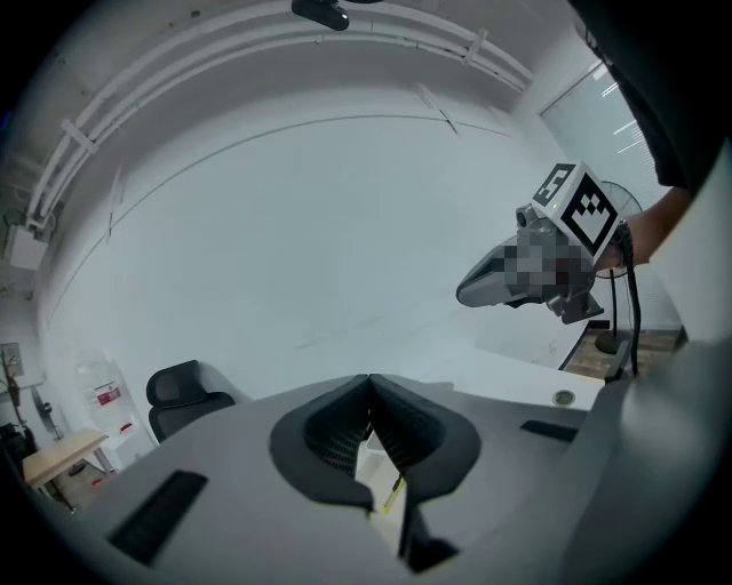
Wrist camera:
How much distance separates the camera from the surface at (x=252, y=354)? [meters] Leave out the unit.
0.574
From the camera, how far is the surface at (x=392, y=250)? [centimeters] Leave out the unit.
70.6
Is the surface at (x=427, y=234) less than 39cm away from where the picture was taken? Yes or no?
No.
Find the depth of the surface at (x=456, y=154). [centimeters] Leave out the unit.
82.2
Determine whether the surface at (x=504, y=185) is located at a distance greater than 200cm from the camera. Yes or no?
No.
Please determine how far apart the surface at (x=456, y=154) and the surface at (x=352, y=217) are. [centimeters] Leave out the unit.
82.8
